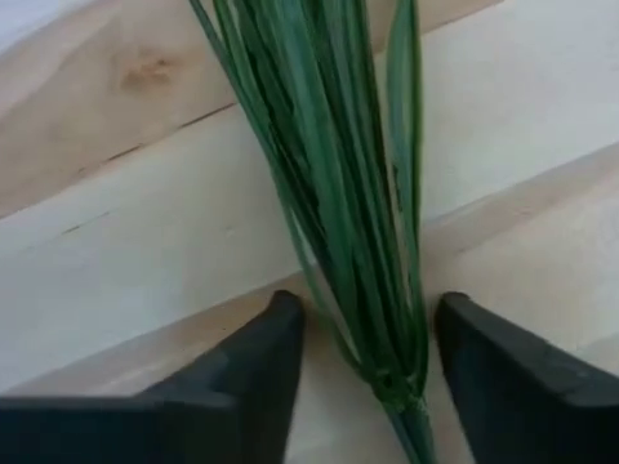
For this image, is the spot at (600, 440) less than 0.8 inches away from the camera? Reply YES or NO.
NO
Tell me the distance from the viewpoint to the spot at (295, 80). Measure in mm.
About 91 millimetres
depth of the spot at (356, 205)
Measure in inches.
About 3.7 inches
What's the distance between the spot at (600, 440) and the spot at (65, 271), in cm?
About 11.8 centimetres
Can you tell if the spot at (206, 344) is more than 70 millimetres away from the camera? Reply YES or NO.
YES
